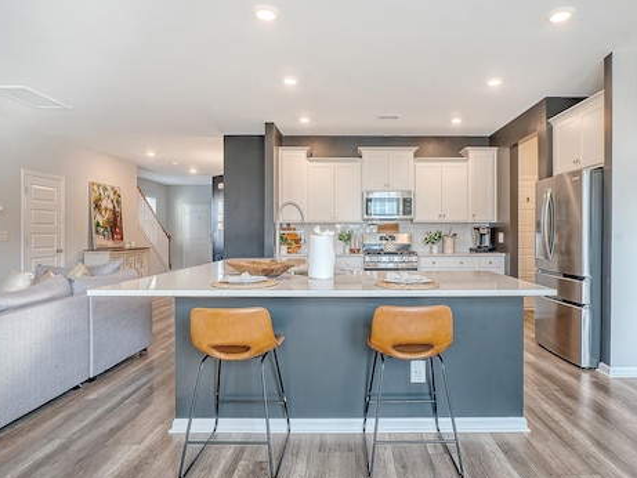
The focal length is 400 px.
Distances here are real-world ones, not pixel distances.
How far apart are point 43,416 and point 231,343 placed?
1.75m

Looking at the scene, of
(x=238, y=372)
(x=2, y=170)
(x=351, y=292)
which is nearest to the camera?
(x=351, y=292)

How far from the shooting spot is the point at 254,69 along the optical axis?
3.61m

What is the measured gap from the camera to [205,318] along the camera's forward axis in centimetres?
205

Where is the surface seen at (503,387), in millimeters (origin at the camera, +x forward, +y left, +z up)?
(2380, -1160, -926)

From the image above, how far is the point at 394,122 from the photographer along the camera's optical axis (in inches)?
202

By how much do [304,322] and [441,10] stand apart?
221 cm

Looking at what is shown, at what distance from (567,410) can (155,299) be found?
6.33 metres

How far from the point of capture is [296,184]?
570cm

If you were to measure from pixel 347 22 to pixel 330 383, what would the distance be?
2415 millimetres

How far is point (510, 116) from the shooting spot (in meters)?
4.75

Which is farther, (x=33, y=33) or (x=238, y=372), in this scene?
(x=33, y=33)

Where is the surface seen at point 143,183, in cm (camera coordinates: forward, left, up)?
(1142, 467, 152)

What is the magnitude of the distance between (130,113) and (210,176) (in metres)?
5.36

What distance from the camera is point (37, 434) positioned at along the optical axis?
103 inches

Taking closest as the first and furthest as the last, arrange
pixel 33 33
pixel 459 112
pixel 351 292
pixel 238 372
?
pixel 351 292 → pixel 238 372 → pixel 33 33 → pixel 459 112

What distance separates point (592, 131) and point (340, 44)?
7.90ft

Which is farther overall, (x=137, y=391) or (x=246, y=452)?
(x=137, y=391)

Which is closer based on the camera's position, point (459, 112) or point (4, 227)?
point (459, 112)

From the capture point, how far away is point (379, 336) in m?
2.02

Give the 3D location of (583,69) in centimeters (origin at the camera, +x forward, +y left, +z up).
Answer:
(334, -239, 152)

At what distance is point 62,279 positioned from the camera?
3.32 meters

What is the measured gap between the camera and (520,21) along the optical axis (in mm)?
2612
